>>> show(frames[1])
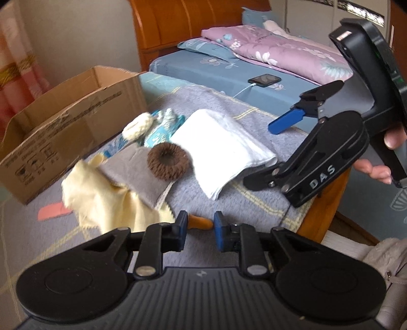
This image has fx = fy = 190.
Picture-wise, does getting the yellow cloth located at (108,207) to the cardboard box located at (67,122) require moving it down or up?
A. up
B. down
A.
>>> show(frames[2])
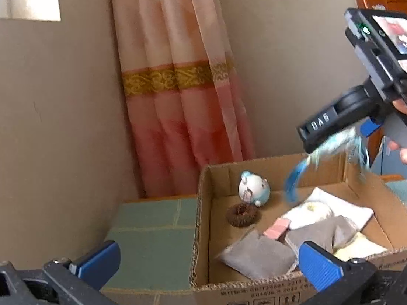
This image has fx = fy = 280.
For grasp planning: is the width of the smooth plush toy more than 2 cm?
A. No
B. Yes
B.
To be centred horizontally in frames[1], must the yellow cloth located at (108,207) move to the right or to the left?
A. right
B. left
A.
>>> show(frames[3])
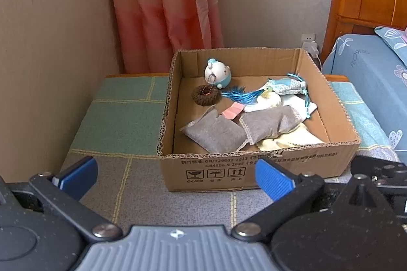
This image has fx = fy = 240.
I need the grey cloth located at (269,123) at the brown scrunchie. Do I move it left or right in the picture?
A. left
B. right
A.
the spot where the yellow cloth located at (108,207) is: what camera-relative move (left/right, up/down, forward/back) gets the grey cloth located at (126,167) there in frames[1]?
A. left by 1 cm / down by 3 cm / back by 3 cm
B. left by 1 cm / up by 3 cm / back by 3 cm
A.
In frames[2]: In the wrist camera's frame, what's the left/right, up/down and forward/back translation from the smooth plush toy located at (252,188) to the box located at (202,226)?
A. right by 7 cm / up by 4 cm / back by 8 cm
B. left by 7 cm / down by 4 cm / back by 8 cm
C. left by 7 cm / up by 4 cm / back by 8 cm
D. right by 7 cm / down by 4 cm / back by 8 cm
B.
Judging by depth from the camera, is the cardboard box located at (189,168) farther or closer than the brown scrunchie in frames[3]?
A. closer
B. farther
A.
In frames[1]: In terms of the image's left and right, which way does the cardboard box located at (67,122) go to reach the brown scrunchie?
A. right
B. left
A.
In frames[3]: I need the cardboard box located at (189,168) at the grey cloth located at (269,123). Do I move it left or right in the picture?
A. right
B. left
A.
